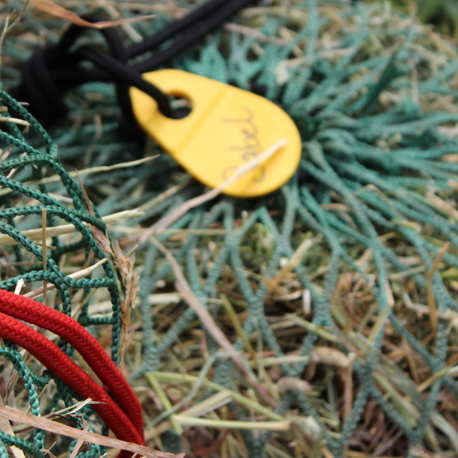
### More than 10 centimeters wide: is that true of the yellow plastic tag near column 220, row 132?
Nope

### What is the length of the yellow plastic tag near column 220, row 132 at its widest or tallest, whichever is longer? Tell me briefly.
Around 8.0 centimeters, longest side.

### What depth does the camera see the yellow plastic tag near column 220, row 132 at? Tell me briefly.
38.5 centimeters.

